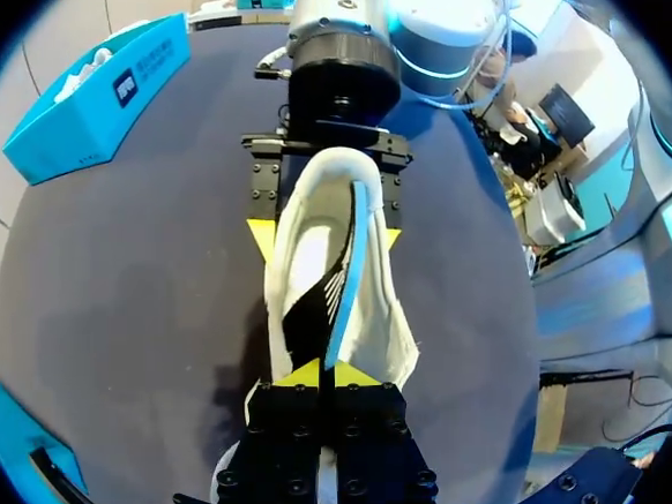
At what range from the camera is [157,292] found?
0.186 meters

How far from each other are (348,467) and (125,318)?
0.243 metres

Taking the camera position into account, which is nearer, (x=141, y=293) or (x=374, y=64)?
(x=374, y=64)

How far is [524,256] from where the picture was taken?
1.005 ft

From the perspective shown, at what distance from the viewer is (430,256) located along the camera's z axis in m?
0.262

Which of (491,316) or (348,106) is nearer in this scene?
(348,106)

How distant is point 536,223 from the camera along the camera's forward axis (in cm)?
139.7

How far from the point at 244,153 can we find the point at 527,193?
2398mm

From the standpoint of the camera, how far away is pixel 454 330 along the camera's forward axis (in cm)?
23.4

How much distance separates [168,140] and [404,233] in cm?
33.9

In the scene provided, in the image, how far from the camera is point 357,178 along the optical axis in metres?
0.120

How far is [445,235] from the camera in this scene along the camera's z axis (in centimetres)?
27.9

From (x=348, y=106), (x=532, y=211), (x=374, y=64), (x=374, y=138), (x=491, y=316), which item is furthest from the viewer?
(x=532, y=211)

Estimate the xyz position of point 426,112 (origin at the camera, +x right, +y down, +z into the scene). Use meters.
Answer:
(0.175, -0.271, 0.393)

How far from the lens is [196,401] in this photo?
0.518 feet

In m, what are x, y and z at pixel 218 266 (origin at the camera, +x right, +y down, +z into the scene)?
(-0.109, 0.013, 0.210)

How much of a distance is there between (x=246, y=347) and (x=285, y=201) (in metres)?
0.151

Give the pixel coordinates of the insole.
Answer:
[344,262]
